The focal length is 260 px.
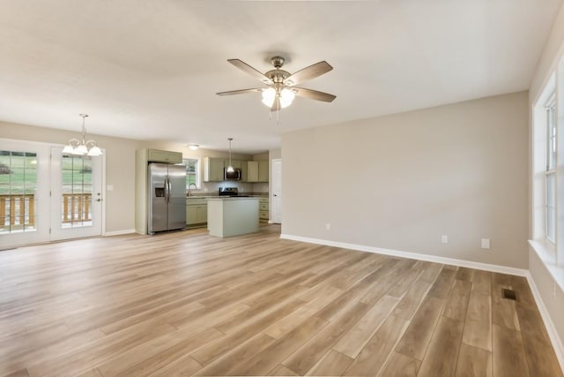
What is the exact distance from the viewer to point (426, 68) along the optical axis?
278 centimetres

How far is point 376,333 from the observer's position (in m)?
2.10

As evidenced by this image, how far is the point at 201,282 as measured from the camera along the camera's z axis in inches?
126

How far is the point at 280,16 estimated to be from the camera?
6.40 feet

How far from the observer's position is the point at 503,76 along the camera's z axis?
2988 millimetres

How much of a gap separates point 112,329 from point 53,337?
0.41 m

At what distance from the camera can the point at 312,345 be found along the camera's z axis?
1.94 m

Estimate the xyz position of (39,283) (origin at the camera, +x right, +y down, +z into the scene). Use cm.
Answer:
(-294, 115, 314)

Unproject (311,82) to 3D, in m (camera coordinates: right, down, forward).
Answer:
(0.36, -1.29, 3.16)

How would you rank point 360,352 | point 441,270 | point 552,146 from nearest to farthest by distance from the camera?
point 360,352
point 552,146
point 441,270

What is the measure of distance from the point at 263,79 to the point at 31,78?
9.06 ft

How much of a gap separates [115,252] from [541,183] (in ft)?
20.7

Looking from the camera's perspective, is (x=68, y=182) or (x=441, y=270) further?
(x=68, y=182)

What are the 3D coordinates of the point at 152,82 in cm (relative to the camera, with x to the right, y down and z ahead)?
(-157, -128, 313)

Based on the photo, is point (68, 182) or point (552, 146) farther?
point (68, 182)

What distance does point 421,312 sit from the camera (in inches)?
96.0

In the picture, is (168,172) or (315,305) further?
(168,172)

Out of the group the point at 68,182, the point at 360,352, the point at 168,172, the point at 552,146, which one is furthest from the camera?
the point at 168,172

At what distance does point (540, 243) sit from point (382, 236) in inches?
80.8

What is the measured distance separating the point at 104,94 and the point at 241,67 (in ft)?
8.07

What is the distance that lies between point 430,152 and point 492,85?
1.17m

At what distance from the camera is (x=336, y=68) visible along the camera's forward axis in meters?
2.79

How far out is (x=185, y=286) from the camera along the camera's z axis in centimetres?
308
